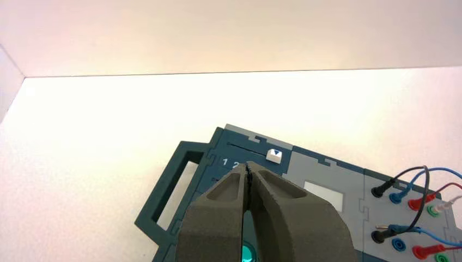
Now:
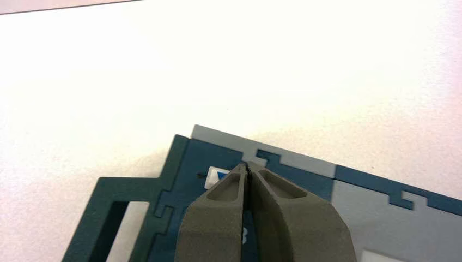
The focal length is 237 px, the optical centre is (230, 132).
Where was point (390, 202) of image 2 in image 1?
[319, 162]
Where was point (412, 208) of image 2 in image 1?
[329, 165]
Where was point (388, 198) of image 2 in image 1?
[318, 161]
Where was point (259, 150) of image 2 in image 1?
[256, 136]
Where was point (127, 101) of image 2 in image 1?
[179, 124]
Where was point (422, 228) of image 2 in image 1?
[334, 174]
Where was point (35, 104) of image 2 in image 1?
[126, 121]
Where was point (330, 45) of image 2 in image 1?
[299, 104]
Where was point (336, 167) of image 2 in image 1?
[294, 146]
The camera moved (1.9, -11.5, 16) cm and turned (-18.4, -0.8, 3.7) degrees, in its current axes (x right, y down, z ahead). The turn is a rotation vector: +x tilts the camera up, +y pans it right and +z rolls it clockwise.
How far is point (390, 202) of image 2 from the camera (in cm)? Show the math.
Same point in image 1: (319, 162)
Lens distortion: small
Without the rotation = (319, 162) rotated by (18.4, 0.8, -3.7) degrees = (323, 79)
Parallax in y = 79 - 202 = -123 px
Pixels from centre = 79 - 132 = -53 px
Depth = (focal length * move down - pixels from centre * move ahead) / parallax = (237 * (-11.5) - (-53) * 16) / (-123) = (-2725.5 - (-848)) / (-123) = -1877.5 / (-123) = 15.3 cm
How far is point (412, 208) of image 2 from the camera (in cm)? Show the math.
Same point in image 1: (329, 165)
Lens distortion: small
Without the rotation = (329, 165) rotated by (18.4, 0.8, -3.7) degrees = (334, 81)
Parallax in y = 81 - 208 = -127 px
Pixels from centre = 81 - 132 = -51 px
Depth = (focal length * move down - pixels from centre * move ahead) / parallax = (237 * (-11.5) - (-51) * 16) / (-127) = (-2725.5 - (-816)) / (-127) = -1909.5 / (-127) = 15.0 cm
